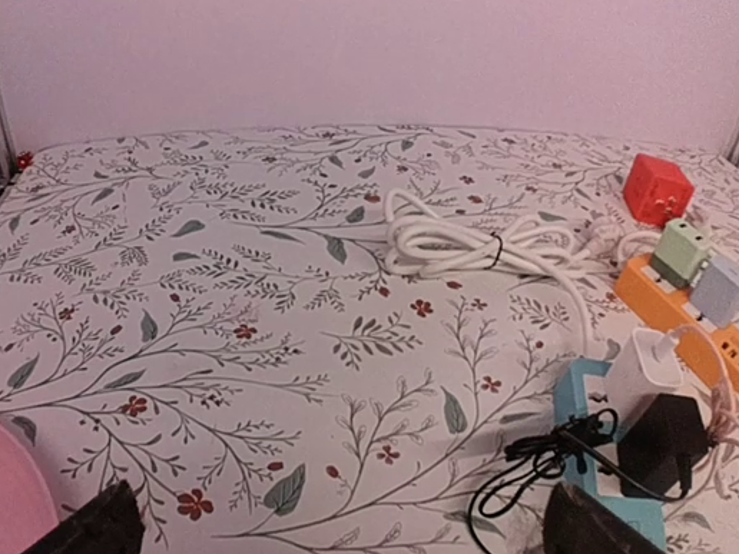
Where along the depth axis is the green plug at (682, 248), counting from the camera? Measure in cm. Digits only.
34.3
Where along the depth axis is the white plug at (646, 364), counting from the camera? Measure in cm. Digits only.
23.5
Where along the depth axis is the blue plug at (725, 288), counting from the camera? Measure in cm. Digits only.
31.1
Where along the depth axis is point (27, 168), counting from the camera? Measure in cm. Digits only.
46.9
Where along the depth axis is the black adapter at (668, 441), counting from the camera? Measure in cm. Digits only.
19.1
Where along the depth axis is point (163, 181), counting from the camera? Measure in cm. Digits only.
46.0
